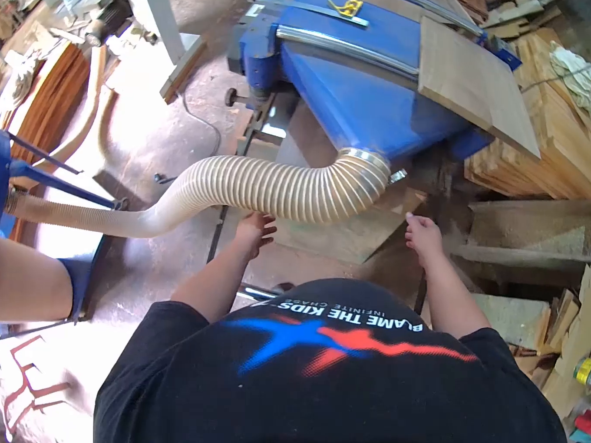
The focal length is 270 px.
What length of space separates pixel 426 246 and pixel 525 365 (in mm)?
861

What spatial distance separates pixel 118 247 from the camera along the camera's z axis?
1.341 metres

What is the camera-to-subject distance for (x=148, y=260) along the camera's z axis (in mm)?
1399

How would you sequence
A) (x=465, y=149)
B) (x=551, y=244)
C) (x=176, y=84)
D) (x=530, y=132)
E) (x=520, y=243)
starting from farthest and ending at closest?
(x=176, y=84), (x=520, y=243), (x=551, y=244), (x=465, y=149), (x=530, y=132)

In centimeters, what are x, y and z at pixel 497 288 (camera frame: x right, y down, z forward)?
(126.4, 44.7, 130.6)

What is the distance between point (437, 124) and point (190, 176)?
0.560 m

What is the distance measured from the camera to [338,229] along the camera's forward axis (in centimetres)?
121.8

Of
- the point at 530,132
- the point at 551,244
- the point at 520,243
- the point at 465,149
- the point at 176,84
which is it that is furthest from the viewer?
the point at 176,84

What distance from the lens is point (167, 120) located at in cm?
152.0

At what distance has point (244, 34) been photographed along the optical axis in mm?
559

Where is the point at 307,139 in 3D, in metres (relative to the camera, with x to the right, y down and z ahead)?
(0.025, -0.205, 0.647)

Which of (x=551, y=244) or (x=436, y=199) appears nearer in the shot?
(x=551, y=244)

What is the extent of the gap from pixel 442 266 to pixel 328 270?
39.51 inches

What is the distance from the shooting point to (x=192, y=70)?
157.8cm

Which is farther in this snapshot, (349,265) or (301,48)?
(349,265)

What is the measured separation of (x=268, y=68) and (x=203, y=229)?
1.054 metres

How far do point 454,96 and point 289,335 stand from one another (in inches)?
19.41

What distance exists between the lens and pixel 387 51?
1.640ft

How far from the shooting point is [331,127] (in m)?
0.508

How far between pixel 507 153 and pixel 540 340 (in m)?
0.824

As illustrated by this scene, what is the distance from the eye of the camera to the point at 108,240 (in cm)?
132.3

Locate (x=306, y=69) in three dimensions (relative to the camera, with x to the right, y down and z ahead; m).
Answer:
(0.013, -0.320, 0.500)

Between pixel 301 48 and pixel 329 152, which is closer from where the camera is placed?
pixel 301 48
